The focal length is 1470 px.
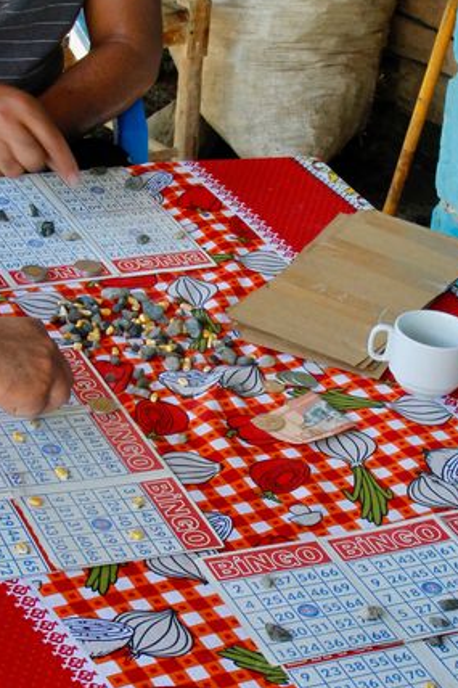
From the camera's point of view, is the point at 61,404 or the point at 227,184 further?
the point at 227,184

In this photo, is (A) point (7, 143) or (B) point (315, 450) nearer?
(B) point (315, 450)

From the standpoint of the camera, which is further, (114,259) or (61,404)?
(114,259)

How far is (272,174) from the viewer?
2582mm

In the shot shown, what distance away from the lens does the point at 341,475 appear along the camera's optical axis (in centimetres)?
177

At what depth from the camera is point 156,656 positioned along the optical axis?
145 cm

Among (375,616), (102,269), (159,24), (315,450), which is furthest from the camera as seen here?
(159,24)

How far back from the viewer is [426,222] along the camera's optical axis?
15.3 ft

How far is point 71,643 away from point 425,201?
356 cm

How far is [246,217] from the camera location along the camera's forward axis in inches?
95.0

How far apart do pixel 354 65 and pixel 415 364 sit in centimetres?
288

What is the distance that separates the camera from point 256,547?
1.62m

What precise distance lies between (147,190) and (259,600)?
3.56ft

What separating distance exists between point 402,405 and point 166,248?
523mm

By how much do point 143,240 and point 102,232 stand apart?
0.07 meters

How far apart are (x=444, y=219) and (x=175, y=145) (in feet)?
5.21

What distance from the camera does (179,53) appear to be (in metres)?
4.62

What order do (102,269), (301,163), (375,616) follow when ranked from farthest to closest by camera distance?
(301,163) → (102,269) → (375,616)

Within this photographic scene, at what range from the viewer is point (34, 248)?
7.34 ft

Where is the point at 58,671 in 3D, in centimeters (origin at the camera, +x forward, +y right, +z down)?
(141, -16, 32)

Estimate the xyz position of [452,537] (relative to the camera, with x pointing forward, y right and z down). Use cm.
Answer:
(169, 26, 22)

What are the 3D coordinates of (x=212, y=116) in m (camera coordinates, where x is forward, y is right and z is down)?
(4.85, -0.05, -0.75)

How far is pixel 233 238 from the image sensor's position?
234 cm
